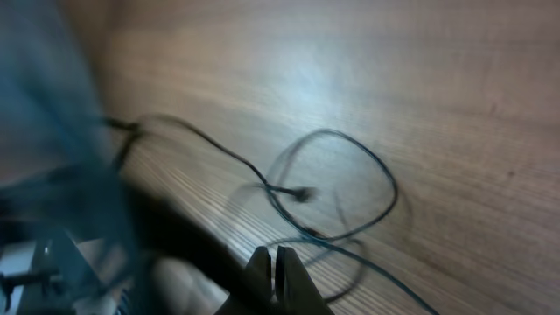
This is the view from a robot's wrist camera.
* **pixel [243, 246] camera depth (cm):** 36.4
* **pixel [192, 187] depth estimate (cm):** 43.5
* **depth at pixel [499, 211] (cm):** 21.9
